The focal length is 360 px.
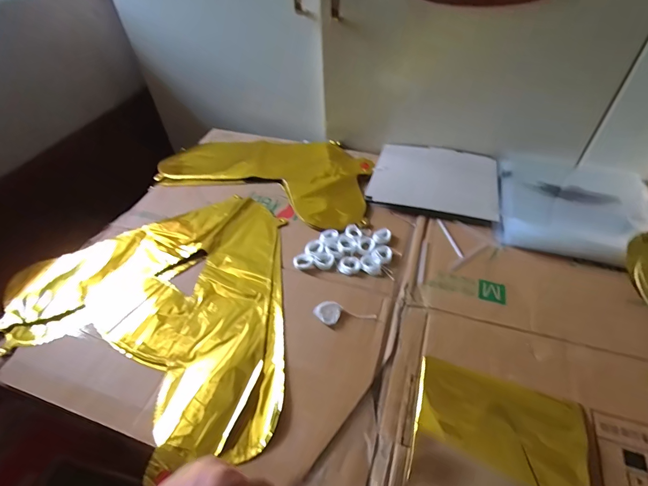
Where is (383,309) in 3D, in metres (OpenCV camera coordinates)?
(0.076, 0.085, 0.466)

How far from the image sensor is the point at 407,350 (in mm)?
428

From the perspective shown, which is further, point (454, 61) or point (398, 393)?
point (454, 61)

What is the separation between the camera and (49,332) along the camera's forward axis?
0.471 metres

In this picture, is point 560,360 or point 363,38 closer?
point 560,360

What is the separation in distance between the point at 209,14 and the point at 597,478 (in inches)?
55.38

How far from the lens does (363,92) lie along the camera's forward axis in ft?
2.348

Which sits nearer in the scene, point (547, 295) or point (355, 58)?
point (547, 295)

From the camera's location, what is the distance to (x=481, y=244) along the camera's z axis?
539 mm

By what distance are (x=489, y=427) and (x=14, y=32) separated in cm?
115.9

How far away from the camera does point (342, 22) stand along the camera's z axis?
0.617 metres

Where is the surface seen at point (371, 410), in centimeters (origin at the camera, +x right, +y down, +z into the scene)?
(5.1, 17.9, 38.7)

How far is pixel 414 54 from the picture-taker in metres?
0.676

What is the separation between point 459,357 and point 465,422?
0.077 metres

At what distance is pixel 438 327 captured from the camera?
446 mm

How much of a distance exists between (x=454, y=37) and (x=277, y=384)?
65.2 cm

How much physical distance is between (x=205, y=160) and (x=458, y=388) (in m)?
0.594

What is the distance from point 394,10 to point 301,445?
0.671 meters

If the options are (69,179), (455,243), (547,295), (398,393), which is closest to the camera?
(398,393)

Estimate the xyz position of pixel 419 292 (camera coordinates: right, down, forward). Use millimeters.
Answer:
(128, 66, 483)

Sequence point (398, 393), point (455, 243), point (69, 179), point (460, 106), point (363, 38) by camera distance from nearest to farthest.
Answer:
point (398, 393)
point (455, 243)
point (363, 38)
point (460, 106)
point (69, 179)

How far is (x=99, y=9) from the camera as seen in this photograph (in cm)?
99.2

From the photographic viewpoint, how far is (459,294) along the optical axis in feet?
1.571
